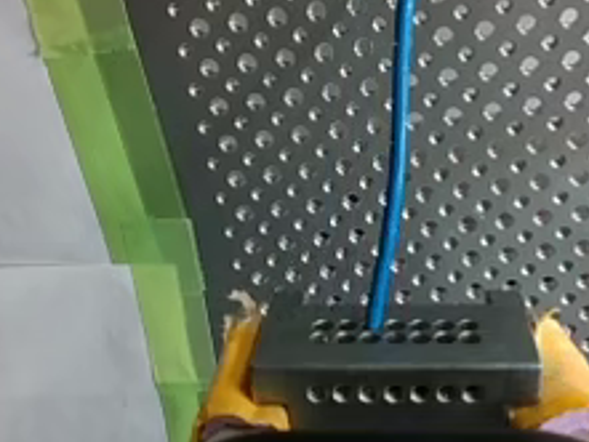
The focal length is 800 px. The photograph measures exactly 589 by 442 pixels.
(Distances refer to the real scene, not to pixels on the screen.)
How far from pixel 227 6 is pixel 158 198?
113 millimetres

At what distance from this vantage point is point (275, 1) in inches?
15.64

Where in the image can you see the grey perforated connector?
(401, 379)

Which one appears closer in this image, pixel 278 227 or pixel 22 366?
pixel 278 227

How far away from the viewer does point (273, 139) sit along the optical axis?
42.5cm

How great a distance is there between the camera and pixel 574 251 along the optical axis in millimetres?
417

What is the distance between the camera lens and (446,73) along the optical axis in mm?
396

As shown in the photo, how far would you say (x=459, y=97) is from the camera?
397mm

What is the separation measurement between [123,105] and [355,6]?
133 millimetres

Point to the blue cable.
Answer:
(401, 137)

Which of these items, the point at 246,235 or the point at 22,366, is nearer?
the point at 246,235

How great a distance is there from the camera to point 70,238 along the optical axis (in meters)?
0.47

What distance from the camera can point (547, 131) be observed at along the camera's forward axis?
1.294 ft

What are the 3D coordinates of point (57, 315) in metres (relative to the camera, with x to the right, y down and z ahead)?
(-0.141, 0.057, 0.500)

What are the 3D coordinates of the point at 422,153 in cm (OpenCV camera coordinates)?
(6.7, -3.6, 41.5)

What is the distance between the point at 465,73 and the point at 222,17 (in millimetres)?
123

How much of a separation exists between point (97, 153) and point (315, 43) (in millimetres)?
136

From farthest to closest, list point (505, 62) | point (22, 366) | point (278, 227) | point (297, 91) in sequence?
point (22, 366) > point (278, 227) > point (297, 91) > point (505, 62)

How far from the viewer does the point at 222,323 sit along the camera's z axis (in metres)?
0.48
